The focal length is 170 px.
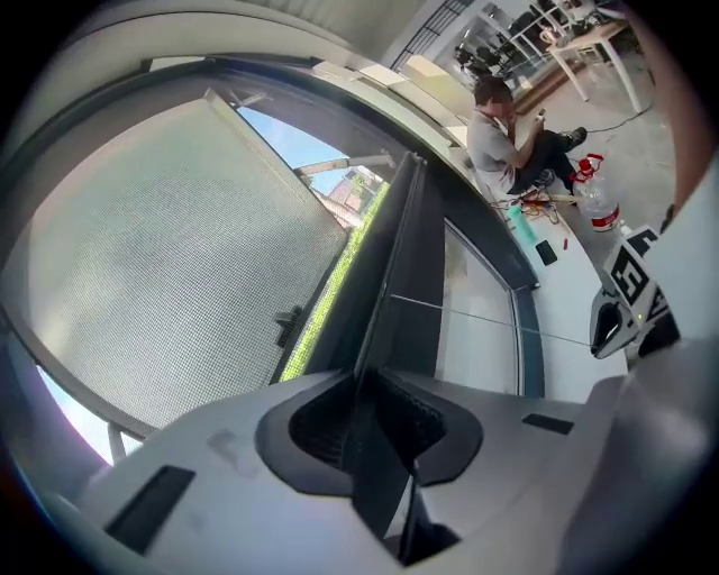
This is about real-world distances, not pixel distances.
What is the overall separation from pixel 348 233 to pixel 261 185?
34.9 cm

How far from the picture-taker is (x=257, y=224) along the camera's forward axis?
41.3 cm

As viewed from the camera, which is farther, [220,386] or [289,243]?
[289,243]

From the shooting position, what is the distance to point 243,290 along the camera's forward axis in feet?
1.204

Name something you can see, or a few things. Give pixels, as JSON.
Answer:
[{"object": "screen", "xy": [169, 259]}]

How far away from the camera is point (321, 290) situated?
20.76 inches

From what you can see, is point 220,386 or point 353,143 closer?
point 220,386

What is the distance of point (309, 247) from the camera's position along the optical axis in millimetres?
526

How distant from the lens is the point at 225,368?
30.1 centimetres

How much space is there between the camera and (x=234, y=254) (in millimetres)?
361

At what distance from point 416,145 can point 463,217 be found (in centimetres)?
25.9

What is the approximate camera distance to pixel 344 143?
0.382m

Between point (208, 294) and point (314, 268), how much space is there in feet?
0.987

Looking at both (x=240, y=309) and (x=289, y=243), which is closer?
(x=240, y=309)

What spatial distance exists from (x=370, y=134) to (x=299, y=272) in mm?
417

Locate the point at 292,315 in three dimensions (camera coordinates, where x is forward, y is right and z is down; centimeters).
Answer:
(43.8, -19.0, 7.8)

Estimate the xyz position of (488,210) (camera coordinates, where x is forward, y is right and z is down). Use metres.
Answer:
(0.427, 0.383, -0.233)

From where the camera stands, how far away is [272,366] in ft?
1.233
